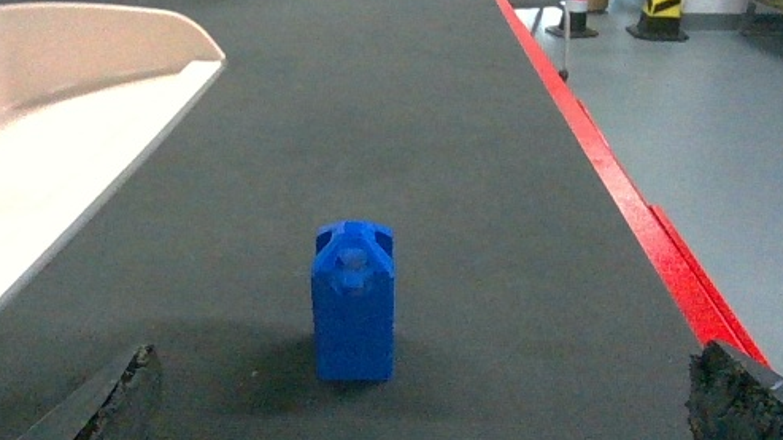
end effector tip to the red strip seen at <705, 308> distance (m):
0.41
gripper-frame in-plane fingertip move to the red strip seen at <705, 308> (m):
0.23 to the right, 0.21 down
